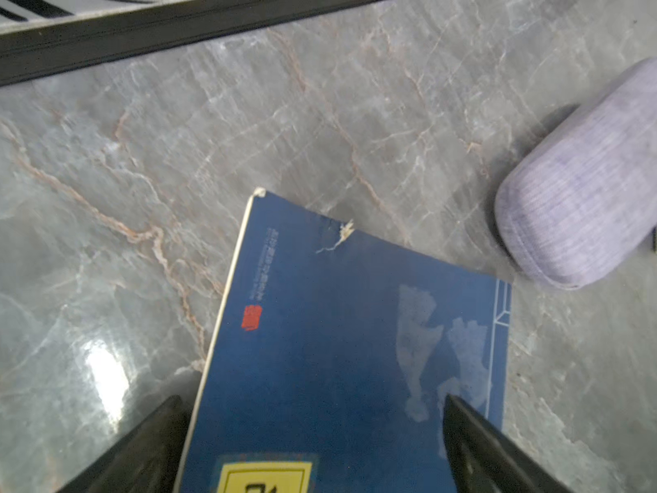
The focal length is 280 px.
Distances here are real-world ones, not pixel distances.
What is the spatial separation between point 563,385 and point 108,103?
24.6cm

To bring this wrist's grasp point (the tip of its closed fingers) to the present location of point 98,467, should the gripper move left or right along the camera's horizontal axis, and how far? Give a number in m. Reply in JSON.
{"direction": "left", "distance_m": 0.049}

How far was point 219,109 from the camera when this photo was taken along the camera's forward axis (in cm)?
11.3

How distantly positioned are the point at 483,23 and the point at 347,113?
0.366 ft

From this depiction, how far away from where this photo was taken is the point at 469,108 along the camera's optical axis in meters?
0.157

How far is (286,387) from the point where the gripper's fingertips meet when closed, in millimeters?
12

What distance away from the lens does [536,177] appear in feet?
0.411

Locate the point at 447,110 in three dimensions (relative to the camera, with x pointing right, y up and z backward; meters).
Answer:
(0.063, 0.068, -0.152)

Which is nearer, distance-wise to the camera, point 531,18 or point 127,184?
point 127,184

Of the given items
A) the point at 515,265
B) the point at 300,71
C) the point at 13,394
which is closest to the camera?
the point at 13,394

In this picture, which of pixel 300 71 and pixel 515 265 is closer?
pixel 300 71

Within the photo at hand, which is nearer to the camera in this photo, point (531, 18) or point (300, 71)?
point (300, 71)

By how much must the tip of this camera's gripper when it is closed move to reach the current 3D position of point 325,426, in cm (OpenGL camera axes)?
(0.3, -1.1, -0.7)

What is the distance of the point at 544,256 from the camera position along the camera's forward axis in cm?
12.6

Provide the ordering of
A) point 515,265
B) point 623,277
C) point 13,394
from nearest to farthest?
1. point 13,394
2. point 515,265
3. point 623,277

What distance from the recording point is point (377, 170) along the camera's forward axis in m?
0.134

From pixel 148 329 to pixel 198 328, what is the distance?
16mm

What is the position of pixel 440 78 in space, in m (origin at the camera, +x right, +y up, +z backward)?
(0.060, 0.085, -0.153)

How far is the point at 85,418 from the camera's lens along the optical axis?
86mm

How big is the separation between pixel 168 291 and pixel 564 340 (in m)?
0.200

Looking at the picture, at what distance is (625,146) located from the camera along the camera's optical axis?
0.133 metres

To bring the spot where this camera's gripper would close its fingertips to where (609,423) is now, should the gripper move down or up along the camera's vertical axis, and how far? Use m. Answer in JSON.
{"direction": "down", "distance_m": 0.041}

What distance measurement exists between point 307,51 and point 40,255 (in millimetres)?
131

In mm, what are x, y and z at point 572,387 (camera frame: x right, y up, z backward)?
(132, -72, -155)

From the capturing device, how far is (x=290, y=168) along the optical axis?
0.120 m

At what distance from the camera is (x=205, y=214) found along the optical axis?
106 millimetres

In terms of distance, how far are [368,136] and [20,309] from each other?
0.146m
